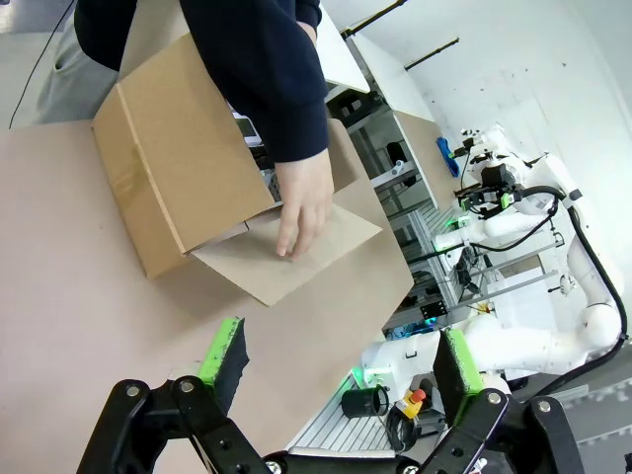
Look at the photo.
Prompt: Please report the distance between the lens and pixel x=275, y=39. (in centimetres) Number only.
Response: 29.9

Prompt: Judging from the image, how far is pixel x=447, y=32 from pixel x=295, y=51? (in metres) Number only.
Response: 2.856

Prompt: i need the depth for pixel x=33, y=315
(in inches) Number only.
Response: 12.4

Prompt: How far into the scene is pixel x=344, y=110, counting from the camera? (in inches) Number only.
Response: 116.0

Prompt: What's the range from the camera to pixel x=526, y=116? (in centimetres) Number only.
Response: 241.2

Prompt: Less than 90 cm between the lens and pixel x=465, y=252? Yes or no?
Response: no

